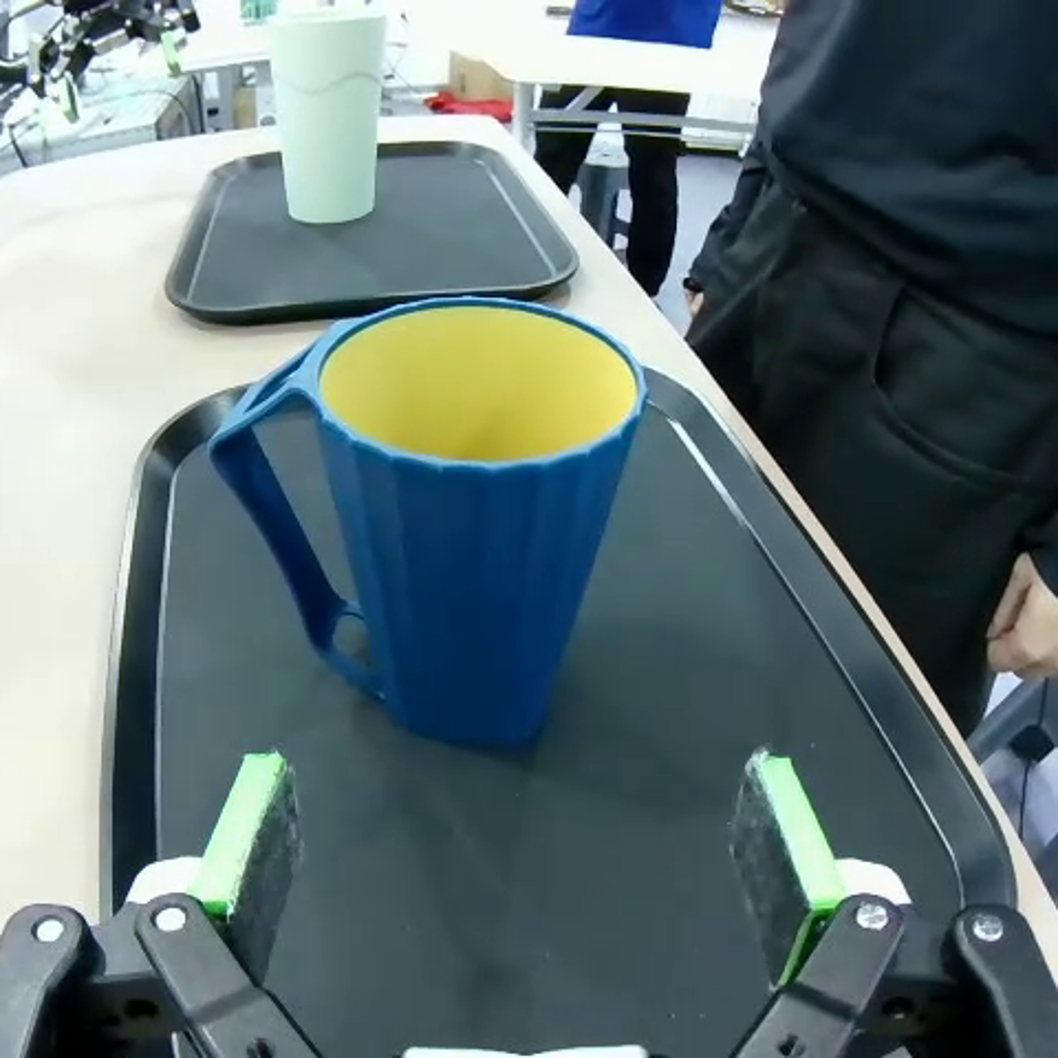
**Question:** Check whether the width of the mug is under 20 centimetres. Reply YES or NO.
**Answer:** YES

